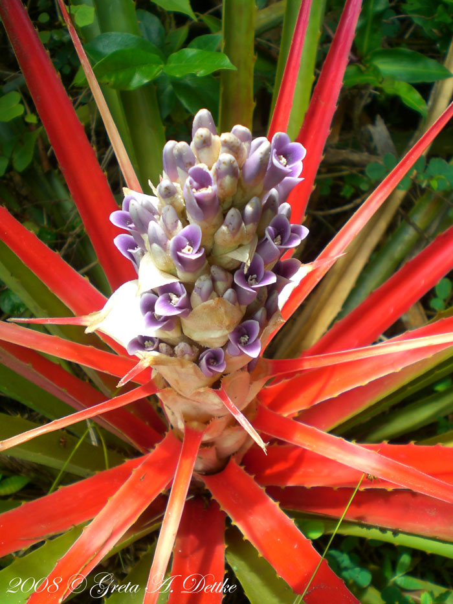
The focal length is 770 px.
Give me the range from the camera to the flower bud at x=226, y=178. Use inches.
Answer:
Roughly 13.3 inches.
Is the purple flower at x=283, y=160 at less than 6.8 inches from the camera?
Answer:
No.
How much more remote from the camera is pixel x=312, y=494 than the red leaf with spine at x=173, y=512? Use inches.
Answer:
Roughly 4.9 inches.
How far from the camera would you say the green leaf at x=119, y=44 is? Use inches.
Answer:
Roughly 20.0 inches.
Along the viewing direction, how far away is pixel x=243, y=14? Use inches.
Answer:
Roughly 19.0 inches.
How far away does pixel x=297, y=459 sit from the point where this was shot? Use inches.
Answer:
Roughly 18.3 inches.
